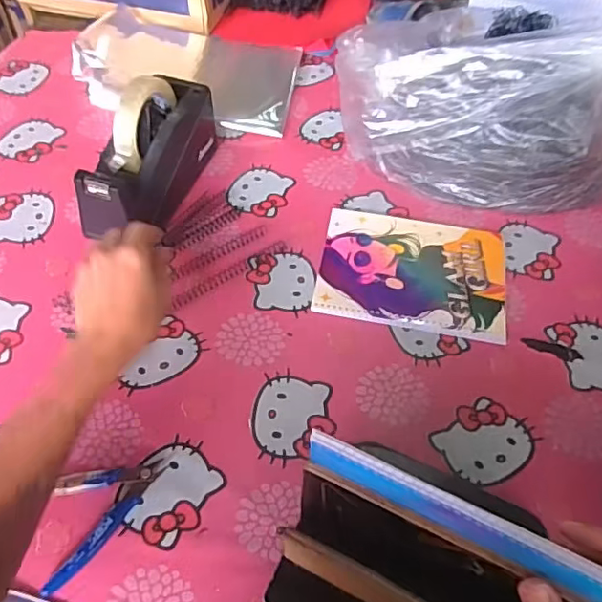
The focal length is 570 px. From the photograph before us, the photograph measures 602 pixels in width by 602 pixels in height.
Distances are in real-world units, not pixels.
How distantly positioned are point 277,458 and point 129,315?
176 mm

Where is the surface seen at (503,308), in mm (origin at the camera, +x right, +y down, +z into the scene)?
(210, 7, 594)

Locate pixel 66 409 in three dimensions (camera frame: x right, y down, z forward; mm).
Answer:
(-168, 78, 410)

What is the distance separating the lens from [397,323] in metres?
0.582

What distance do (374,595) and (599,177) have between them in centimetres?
52.0

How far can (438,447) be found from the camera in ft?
1.666

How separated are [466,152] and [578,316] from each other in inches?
8.45

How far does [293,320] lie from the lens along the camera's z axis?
58.7cm

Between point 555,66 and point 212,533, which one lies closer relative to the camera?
point 212,533

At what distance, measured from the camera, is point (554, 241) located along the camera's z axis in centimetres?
66.2

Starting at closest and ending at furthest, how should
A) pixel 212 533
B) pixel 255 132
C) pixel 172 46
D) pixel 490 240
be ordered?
pixel 212 533 < pixel 490 240 < pixel 255 132 < pixel 172 46

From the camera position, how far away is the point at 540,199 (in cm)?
65.2

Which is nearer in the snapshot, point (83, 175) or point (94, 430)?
point (94, 430)

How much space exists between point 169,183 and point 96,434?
28.8 cm

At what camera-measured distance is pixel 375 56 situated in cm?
62.9

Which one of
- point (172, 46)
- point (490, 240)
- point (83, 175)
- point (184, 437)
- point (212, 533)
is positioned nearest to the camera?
point (212, 533)

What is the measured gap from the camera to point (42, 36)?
3.024ft

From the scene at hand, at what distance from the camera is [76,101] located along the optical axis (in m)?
0.810

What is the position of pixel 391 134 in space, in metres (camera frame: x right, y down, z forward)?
(0.105, -0.194, 0.666)

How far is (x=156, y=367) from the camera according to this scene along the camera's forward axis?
0.550m

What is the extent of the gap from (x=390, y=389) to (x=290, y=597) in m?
0.202

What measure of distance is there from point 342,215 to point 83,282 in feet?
1.018

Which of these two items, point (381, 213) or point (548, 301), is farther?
point (381, 213)
